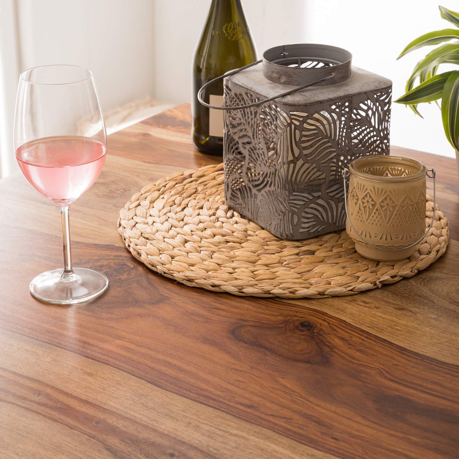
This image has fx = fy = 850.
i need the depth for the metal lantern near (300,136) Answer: ~85.1 cm.
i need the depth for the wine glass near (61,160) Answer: ~75.3 cm.
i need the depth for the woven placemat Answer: ~87.4 cm.
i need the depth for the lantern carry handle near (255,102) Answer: ~87.2 cm.
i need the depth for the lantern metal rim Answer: ~85.8 cm.
